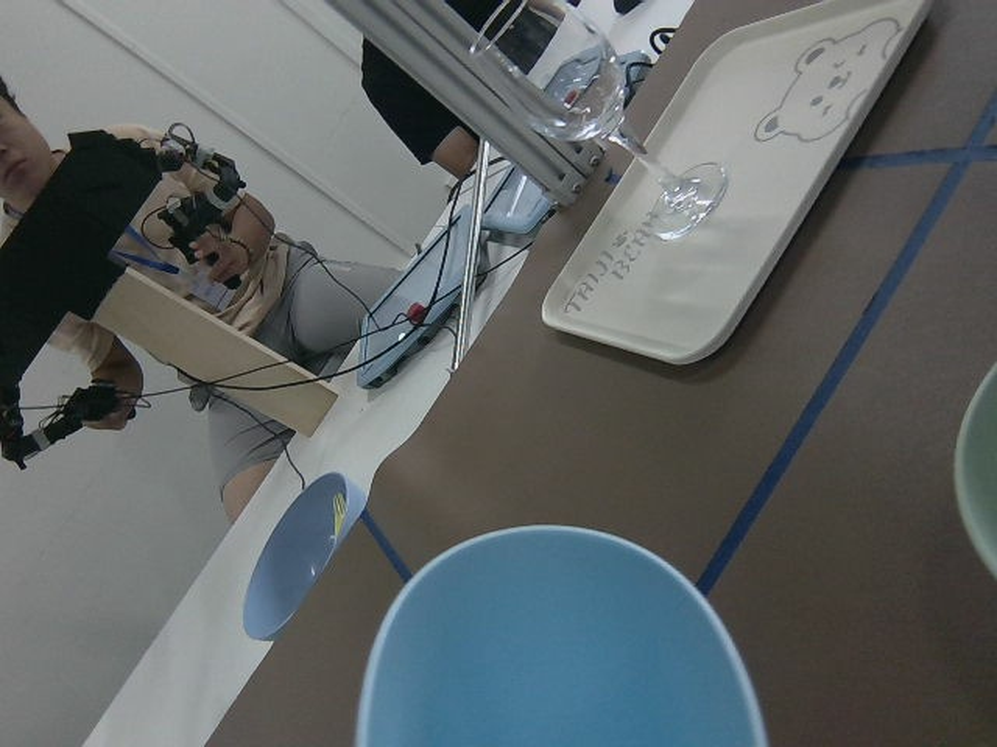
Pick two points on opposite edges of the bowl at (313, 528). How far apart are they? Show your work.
Physical size ≈ 19.5 cm
Opposite edges: (244, 630), (346, 478)
Apparent size = sqrt((346 - 244)^2 + (630 - 478)^2) = 183 px
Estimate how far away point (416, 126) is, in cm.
157.1
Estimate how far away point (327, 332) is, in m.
1.50
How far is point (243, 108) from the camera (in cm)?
232.9
